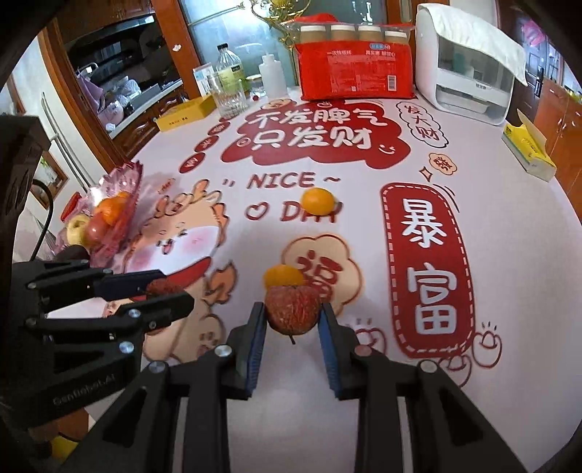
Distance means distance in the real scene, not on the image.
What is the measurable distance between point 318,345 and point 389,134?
0.350 meters

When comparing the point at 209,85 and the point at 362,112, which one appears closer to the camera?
the point at 362,112

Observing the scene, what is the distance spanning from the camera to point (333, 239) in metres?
0.227

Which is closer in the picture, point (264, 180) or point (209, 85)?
point (264, 180)

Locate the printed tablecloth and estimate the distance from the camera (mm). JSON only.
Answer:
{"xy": [377, 321], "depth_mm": 175}

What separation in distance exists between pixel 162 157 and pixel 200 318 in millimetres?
423

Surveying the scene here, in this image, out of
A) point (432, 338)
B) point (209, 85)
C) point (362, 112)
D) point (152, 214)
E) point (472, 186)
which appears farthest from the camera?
point (209, 85)

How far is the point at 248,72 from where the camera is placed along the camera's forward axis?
499 millimetres

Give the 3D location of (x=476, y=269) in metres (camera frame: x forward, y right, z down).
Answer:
(0.176, 0.197, 0.020)

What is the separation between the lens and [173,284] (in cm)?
13.9

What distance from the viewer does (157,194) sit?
0.341 m

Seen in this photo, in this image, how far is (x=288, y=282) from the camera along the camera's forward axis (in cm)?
18.0

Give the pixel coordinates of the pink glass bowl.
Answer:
(124, 182)

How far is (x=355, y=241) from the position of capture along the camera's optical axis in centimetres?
22.1

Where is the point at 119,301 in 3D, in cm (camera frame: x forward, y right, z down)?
(22.9, -23.2, 6.9)

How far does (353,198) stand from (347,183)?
0.029 metres

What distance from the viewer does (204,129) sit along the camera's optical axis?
0.461 metres

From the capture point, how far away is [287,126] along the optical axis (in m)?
0.382

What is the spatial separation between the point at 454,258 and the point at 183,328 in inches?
11.50
